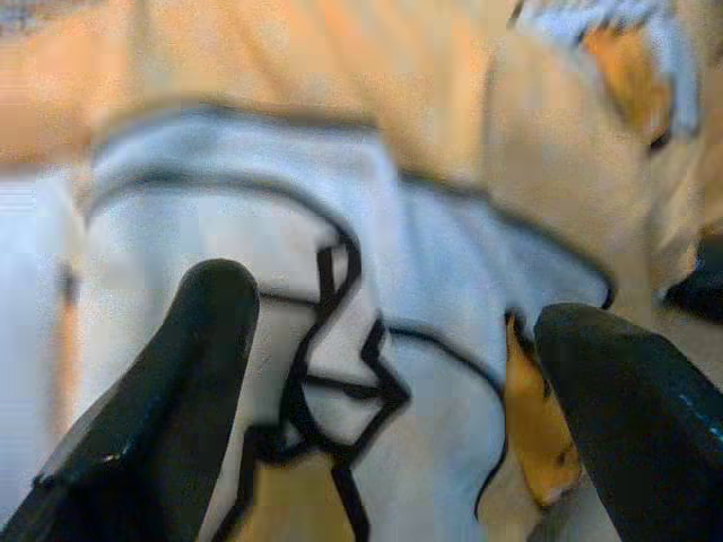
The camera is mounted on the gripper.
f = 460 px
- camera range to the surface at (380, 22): 19.2 centimeters
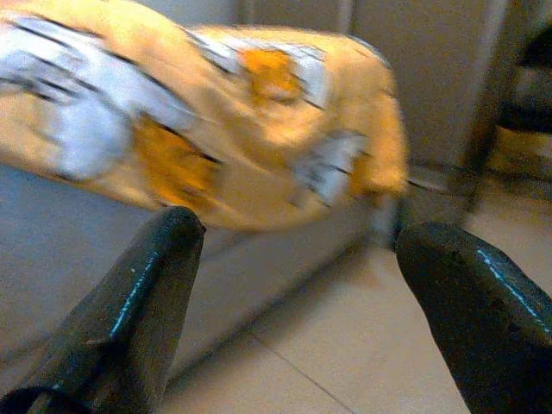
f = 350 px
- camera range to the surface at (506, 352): 6.4 centimeters
